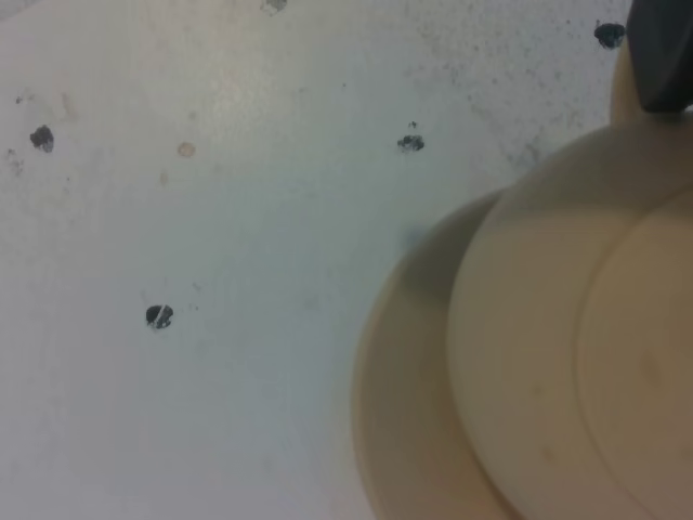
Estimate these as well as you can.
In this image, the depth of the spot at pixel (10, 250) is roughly 0.173 meters.
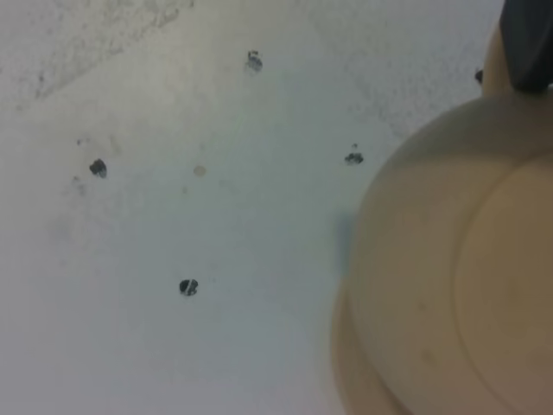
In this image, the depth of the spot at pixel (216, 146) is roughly 0.212 meters.
